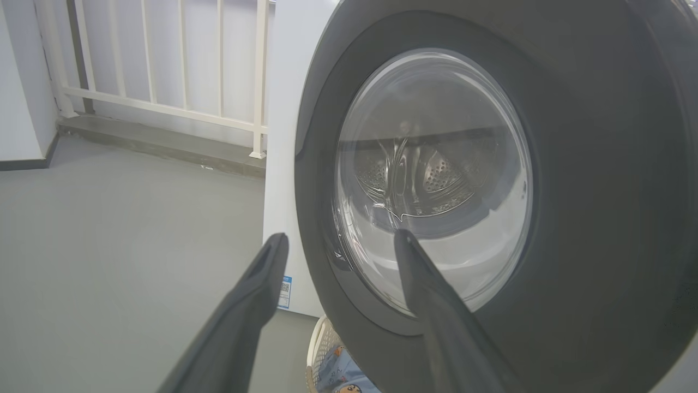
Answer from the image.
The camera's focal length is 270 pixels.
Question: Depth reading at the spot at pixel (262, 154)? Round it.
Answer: Approx. 1.5m.

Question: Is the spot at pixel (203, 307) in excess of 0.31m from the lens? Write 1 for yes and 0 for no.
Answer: 1

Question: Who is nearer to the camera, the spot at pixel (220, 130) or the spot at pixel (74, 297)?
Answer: The spot at pixel (74, 297).

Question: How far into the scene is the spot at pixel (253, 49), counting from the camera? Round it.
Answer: Approx. 1.3m.

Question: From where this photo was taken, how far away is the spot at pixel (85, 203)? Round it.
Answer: Approx. 1.0m.

